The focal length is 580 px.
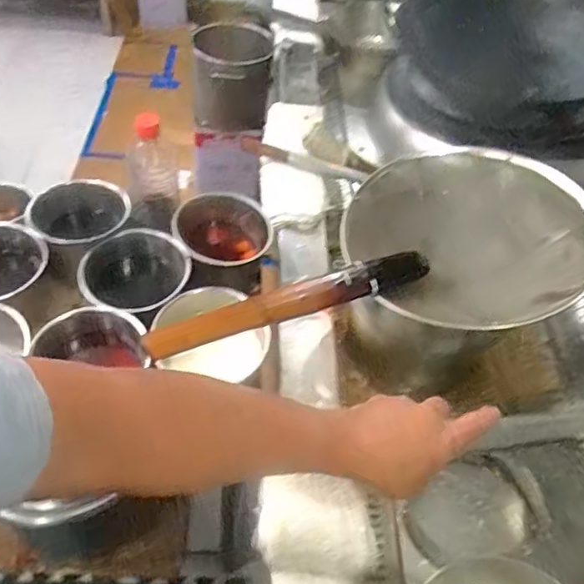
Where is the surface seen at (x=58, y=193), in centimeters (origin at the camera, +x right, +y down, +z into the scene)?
(-38.5, -16.3, 91.4)

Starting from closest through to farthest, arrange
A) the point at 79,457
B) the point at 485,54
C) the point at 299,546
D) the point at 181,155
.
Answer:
the point at 79,457 < the point at 299,546 < the point at 485,54 < the point at 181,155

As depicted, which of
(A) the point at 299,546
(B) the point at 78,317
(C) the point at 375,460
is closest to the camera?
(C) the point at 375,460

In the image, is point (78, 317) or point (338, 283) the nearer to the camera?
point (338, 283)

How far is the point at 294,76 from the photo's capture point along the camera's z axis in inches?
48.78

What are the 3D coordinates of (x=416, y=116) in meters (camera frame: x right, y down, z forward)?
(0.252, -0.358, 1.163)

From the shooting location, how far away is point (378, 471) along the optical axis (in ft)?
1.625

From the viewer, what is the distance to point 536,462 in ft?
2.725

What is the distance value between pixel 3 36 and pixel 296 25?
64.29 inches

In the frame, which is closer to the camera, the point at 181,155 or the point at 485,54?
the point at 485,54

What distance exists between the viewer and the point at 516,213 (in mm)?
767

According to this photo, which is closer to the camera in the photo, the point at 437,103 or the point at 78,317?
the point at 78,317

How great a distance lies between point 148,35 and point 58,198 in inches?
75.97

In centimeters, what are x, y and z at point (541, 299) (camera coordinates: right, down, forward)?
(27.3, 0.5, 66.5)

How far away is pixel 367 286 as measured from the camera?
2.182 ft

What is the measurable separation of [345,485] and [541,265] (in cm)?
34.1

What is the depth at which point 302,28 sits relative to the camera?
1.353m

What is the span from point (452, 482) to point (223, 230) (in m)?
0.494

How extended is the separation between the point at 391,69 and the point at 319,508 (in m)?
0.930

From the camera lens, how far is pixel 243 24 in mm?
1547

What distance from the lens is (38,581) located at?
1.240 m

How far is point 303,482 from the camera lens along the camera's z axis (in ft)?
2.260

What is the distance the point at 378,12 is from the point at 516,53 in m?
0.365
